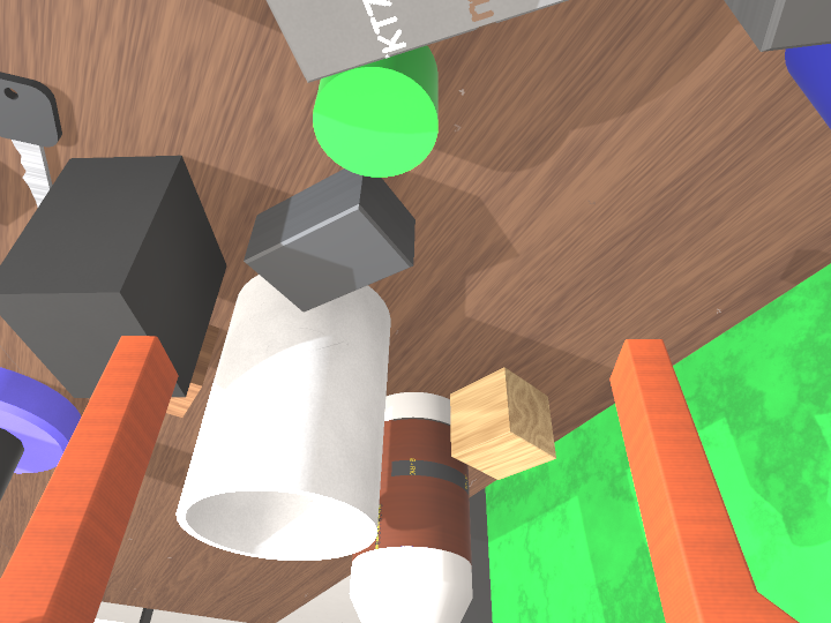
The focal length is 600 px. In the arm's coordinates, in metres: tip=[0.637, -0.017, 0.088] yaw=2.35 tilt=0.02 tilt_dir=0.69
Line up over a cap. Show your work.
Cap: at (380, 114)
Where the gripper would land: (405, 118)
Offset right in the image ≈ -0.006 m
Offset up in the image ≈ 0.001 m
Image right, in the arm's axes = (cos(yaw), sin(yaw)) = (cos(2.35), sin(2.35)) = (-0.703, 0.711)
Image up, in the arm's axes = (-sin(yaw), cos(yaw)) = (-0.711, -0.703)
Move = offset right × image right + offset up × image up = -0.006 × (-0.703, 0.711) + 0.001 × (-0.711, -0.703) = (0.004, -0.005) m
Goal = tip + move = (0.637, -0.017) + (0.004, -0.005) = (0.641, -0.022) m
Distance to move = √(0.004² + (-0.005)²) = 0.006 m
Lined up before moving (within 0.02 m)? 0.006 < 0.02, so yes
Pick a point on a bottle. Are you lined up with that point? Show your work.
Bottle: at (417, 522)
Where the gripper would land: (405, 118)
Offset right in the image ≈ 0.000 m
Offset up in the image ≈ -0.176 m
Image right, in the arm's axes = (cos(yaw), sin(yaw)) = (cos(2.35), sin(2.35)) = (-0.703, 0.711)
Image up, in the arm's axes = (-sin(yaw), cos(yaw)) = (-0.711, -0.703)
Move = offset right × image right + offset up × image up = 0.000 × (-0.703, 0.711) + (-0.176) × (-0.711, -0.703) = (0.125, 0.124) m
Goal = tip + move = (0.637, -0.017) + (0.125, 0.124) = (0.762, 0.107) m
Distance to move = √(0.125² + 0.124²) = 0.176 m
Lined up (within 0.02 m)? 0.176 ≥ 0.02, so no
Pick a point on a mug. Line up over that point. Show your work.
Mug: at (292, 429)
Where the gripper would land: (405, 118)
Offset right in the image ≈ -0.038 m
Offset up in the image ≈ -0.084 m
Image right, in the arm's axes = (cos(yaw), sin(yaw)) = (cos(2.35), sin(2.35)) = (-0.703, 0.711)
Image up, in the arm's axes = (-sin(yaw), cos(yaw)) = (-0.711, -0.703)
Move = offset right × image right + offset up × image up = -0.038 × (-0.703, 0.711) + (-0.084) × (-0.711, -0.703) = (0.086, 0.032) m
Goal = tip + move = (0.637, -0.017) + (0.086, 0.032) = (0.723, 0.015) m
Distance to move = √(0.086² + 0.032²) = 0.092 m
Lined up before moving (within 0.02 m)? 0.092 ≥ 0.02, so no
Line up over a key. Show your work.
Key: at (30, 127)
Where the gripper would land: (405, 118)
Offset right in the image ≈ -0.122 m
Offset up in the image ≈ -0.016 m
Image right, in the arm's axes = (cos(yaw), sin(yaw)) = (cos(2.35), sin(2.35)) = (-0.703, 0.711)
Image up, in the arm's axes = (-sin(yaw), cos(yaw)) = (-0.711, -0.703)
Move = offset right × image right + offset up × image up = -0.122 × (-0.703, 0.711) + (-0.016) × (-0.711, -0.703) = (0.097, -0.075) m
Goal = tip + move = (0.637, -0.017) + (0.097, -0.075) = (0.734, -0.092) m
Distance to move = √(0.097² + (-0.075)²) = 0.123 m
Lined up before moving (within 0.02 m)? 0.123 ≥ 0.02, so no
